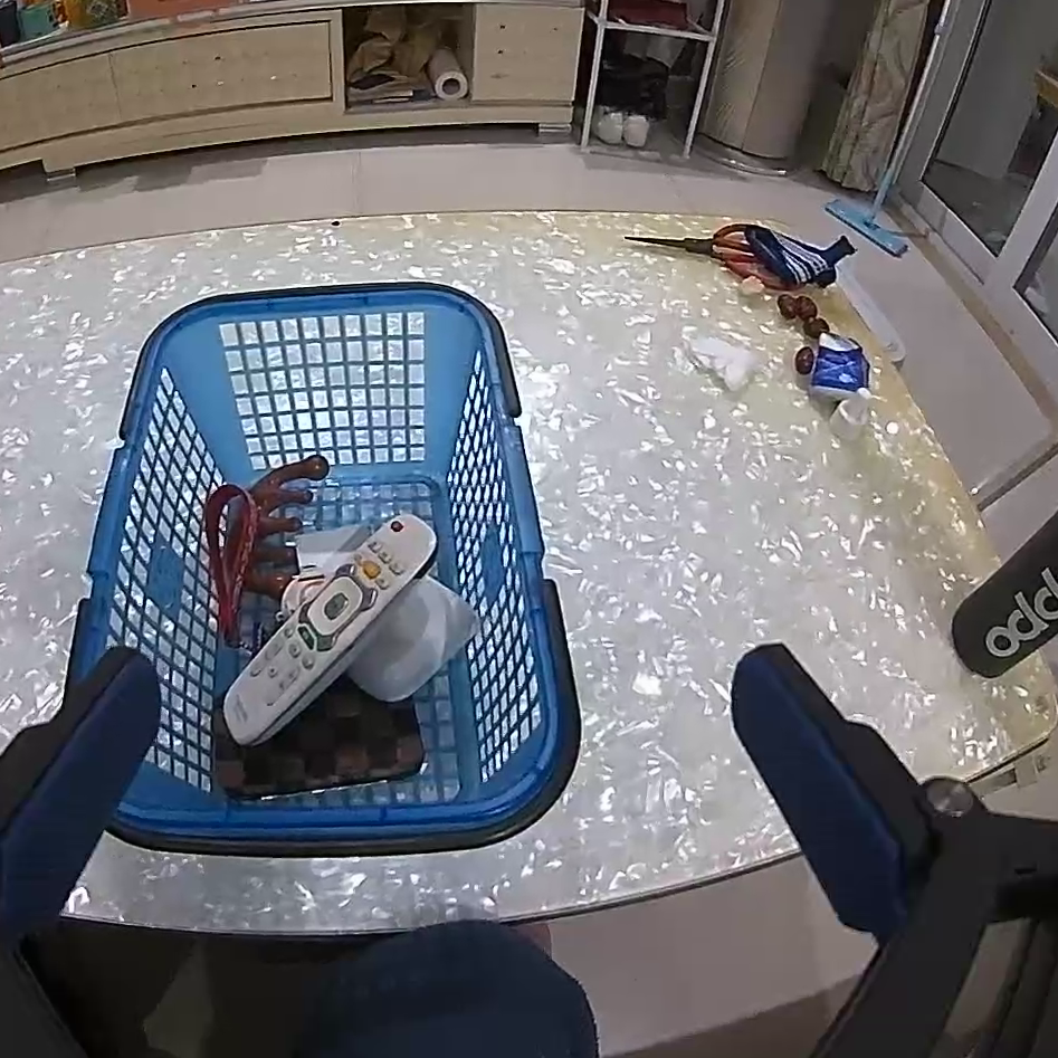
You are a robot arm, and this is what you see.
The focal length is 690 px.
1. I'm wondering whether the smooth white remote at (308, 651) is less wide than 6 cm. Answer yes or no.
Yes.
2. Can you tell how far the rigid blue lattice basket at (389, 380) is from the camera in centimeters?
39.2
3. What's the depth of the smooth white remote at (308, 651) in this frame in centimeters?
30.4
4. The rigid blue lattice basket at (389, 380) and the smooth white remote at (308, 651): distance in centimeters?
16.3
